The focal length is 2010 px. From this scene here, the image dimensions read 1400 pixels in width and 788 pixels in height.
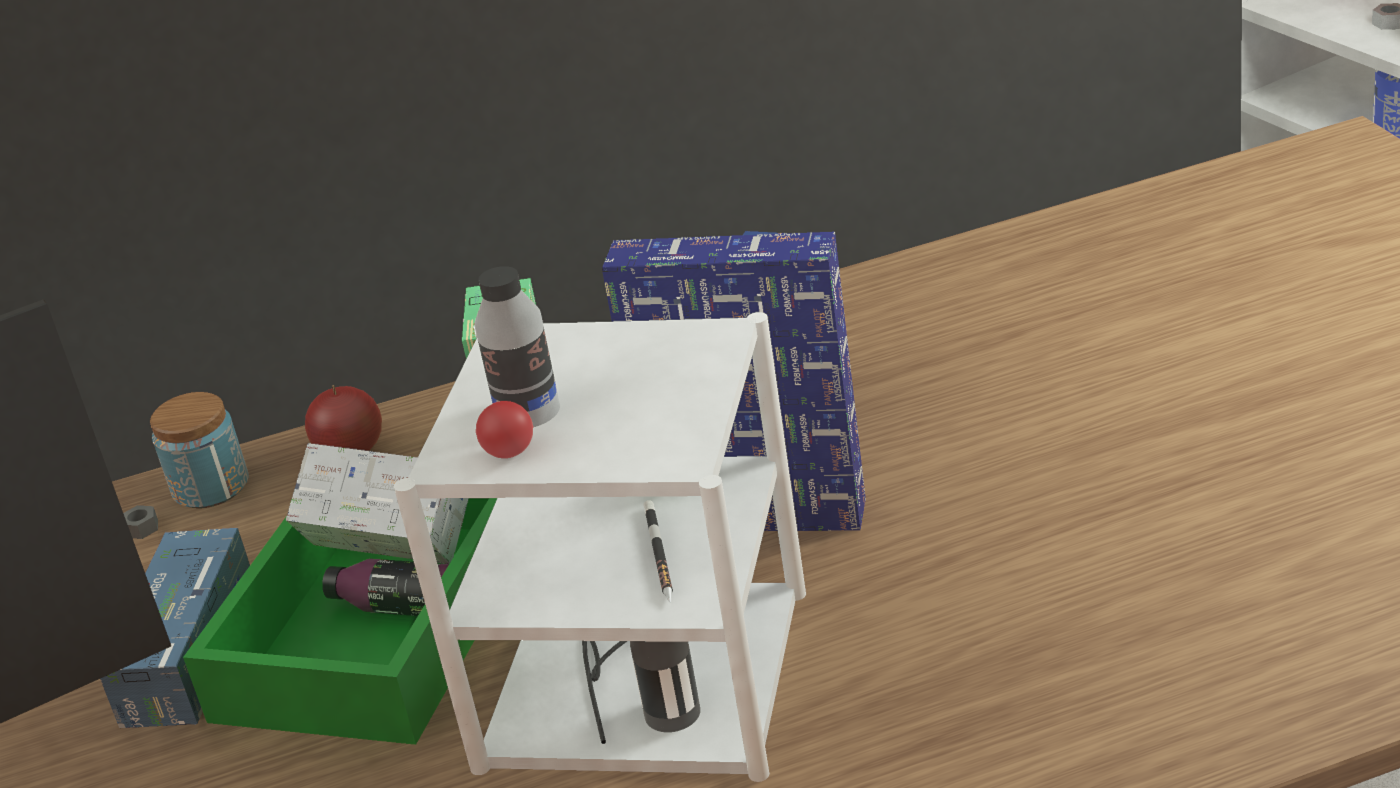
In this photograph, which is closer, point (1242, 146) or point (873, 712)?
point (873, 712)

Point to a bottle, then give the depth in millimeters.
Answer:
[378, 586], 1800 millimeters

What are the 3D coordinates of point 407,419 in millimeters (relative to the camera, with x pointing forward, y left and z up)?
(2112, 308, -27)

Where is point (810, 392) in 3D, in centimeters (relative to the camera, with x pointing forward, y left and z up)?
(176.6, -9.7, 0.1)

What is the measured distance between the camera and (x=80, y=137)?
2197mm

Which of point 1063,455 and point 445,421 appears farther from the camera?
point 1063,455

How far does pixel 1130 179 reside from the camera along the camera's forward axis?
267.9 centimetres

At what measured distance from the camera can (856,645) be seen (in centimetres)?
170.9

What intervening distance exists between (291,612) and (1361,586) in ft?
3.11

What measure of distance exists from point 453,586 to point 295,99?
757 mm

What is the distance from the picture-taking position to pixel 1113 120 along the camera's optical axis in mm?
2624

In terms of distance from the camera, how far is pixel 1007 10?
2493mm

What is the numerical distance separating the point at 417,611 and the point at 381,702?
0.15 meters

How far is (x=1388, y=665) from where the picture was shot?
1599mm

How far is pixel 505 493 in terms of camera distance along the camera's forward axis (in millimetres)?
1478

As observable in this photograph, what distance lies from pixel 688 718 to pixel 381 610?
34.0 centimetres

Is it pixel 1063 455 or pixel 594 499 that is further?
pixel 1063 455

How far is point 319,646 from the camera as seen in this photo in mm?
1804

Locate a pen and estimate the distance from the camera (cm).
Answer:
[658, 549], 159.6 cm
